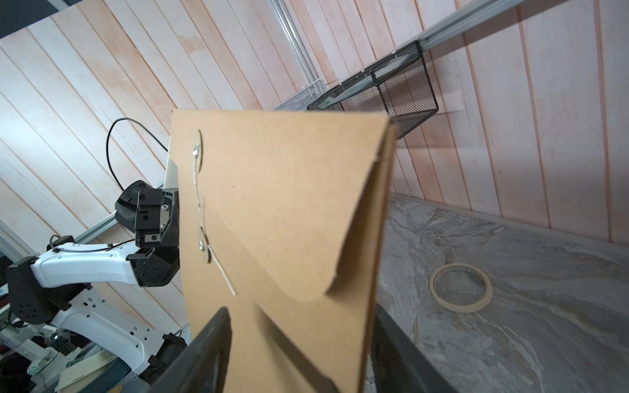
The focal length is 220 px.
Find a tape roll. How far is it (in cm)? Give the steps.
Pixel: (460, 308)
Opposite edges: (460, 263), (460, 312)
Size in pixels = 312 − 263 = 49 px
Real size ≈ 8.9 cm
Depth = focal length × real size ÷ size in pixels = 220 × 8.9 ÷ 49 = 40.0 cm
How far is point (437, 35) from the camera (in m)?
0.393
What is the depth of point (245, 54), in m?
0.765
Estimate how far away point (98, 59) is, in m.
0.646
